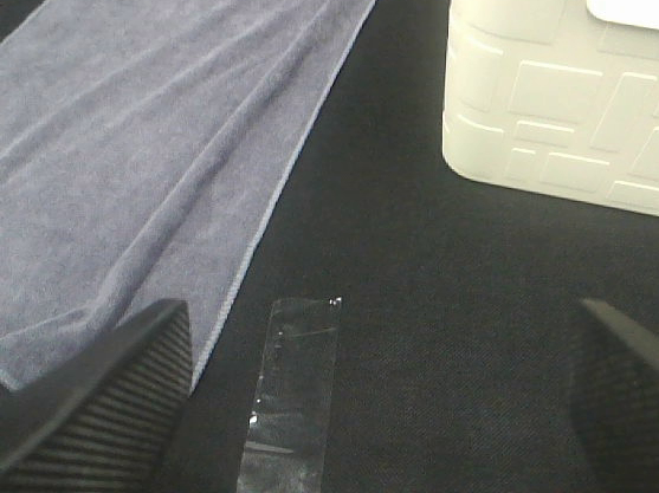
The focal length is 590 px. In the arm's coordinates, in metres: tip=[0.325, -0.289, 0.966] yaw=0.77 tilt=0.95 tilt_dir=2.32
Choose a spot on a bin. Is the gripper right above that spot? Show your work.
Bin: pixel (600, 85)
Spot straight below the gripper: (353, 490)
Gap right in the picture ≈ 0.140 m
Gap up in the picture ≈ 0.202 m
Picture right, in the arm's axes = (cos(yaw), sin(yaw)) = (cos(0.77), sin(0.77)) = (0.718, 0.696)
Picture up, in the arm's axes = (-sin(yaw), cos(yaw)) = (-0.696, 0.718)
Move = gap right × picture right + gap up × picture up = 0.140 × (0.718, 0.696) + 0.202 × (-0.696, 0.718) = (-0.040, 0.242) m
Target = tip + move = (0.325, -0.289) + (-0.040, 0.242) = (0.285, -0.047) m
Distance to move = √((-0.040)² + 0.242²) = 0.245 m
Lined up (within 0.02 m)? 0.245 ≥ 0.02, so no
